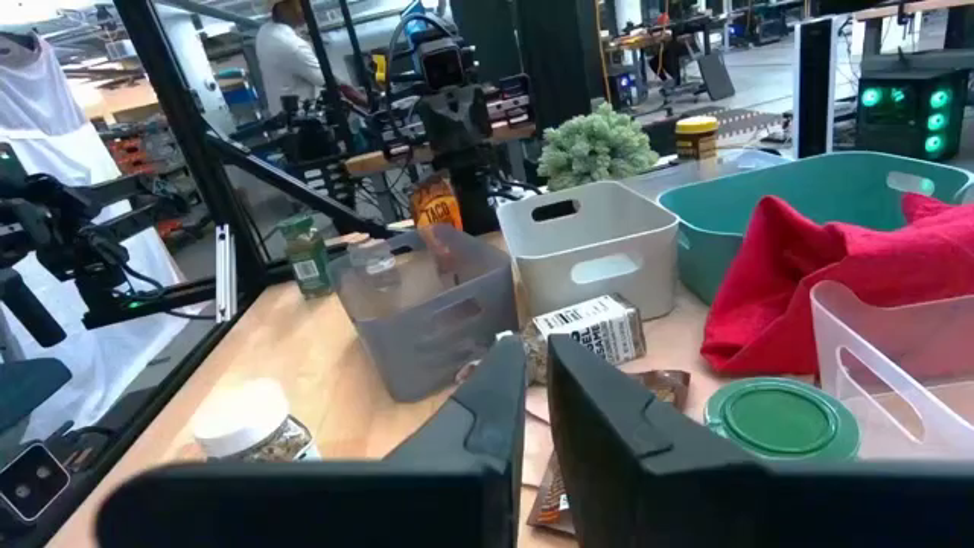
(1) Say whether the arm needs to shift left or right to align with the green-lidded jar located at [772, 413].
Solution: Right
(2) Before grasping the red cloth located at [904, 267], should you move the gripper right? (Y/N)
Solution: Y
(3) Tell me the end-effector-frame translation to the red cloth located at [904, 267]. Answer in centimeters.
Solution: 21.3 centimeters to the right; 3.3 centimeters down; 15.1 centimeters forward
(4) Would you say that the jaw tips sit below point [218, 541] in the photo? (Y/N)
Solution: N
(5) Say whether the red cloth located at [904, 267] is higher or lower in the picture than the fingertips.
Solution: Higher
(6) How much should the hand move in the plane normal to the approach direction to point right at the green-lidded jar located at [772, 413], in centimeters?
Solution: 8.8 centimeters to the right; 4.8 centimeters down
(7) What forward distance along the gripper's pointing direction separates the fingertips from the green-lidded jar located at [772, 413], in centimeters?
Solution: 4.6 centimeters
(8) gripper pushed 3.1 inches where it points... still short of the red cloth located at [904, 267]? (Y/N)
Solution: Y
